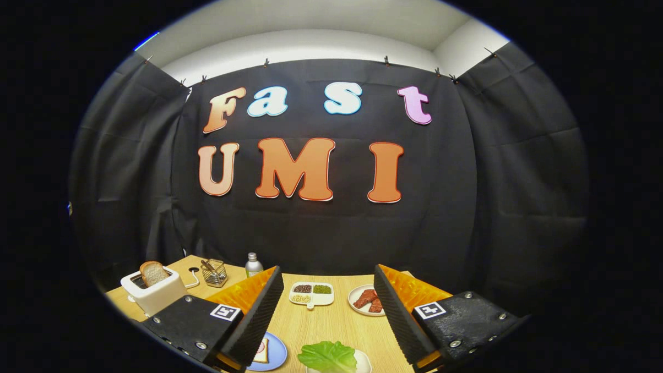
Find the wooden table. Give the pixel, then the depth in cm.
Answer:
(335,325), 35.6 cm

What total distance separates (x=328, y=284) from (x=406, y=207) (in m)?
0.500

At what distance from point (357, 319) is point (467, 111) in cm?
121.7

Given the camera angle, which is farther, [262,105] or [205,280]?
[262,105]

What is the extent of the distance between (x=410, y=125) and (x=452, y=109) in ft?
1.085

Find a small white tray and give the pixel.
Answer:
[363, 369]

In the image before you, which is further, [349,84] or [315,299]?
[349,84]

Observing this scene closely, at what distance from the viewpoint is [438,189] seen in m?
0.739

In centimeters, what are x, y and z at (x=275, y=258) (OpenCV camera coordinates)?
(-26.7, 39.1, 76.9)

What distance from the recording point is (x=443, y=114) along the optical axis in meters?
0.745

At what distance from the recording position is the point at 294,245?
76.6 centimetres

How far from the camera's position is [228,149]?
784 millimetres

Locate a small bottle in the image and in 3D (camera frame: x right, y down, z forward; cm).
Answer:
(254, 264), at (-24.4, 27.8, 48.0)

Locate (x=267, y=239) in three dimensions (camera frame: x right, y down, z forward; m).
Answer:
(-0.298, 0.279, 0.774)

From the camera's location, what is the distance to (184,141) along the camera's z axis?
2.659ft

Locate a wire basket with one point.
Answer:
(215, 274)

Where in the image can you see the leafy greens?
(329, 357)

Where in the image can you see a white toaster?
[153,293]

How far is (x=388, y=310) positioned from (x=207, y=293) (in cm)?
65.7

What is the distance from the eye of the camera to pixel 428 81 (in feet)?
2.462

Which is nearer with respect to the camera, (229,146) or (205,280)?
(205,280)

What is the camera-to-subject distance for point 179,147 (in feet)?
2.613

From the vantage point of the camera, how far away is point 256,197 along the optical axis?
2.548 ft
